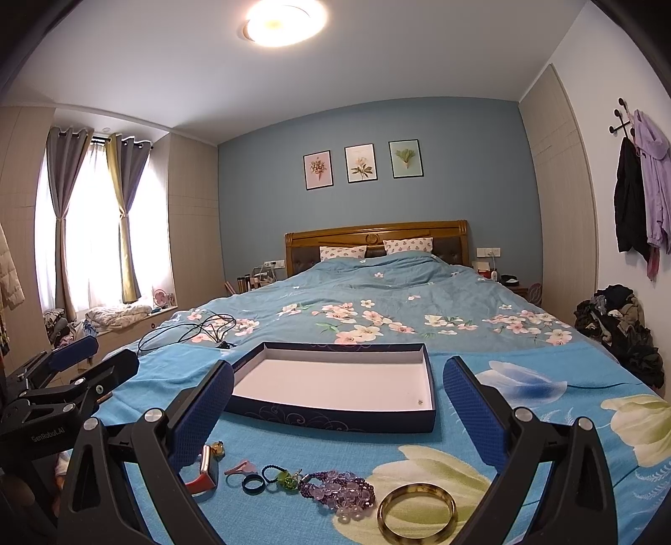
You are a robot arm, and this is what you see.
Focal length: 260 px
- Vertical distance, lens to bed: 19.8 centimetres
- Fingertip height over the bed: 14.2 centimetres
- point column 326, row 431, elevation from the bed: 0.0 centimetres
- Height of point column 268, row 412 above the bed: 1.8 centimetres
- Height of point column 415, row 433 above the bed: 0.0 centimetres
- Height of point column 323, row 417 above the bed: 2.0 centimetres
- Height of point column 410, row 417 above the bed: 2.4 centimetres
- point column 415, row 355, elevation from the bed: 1.8 centimetres
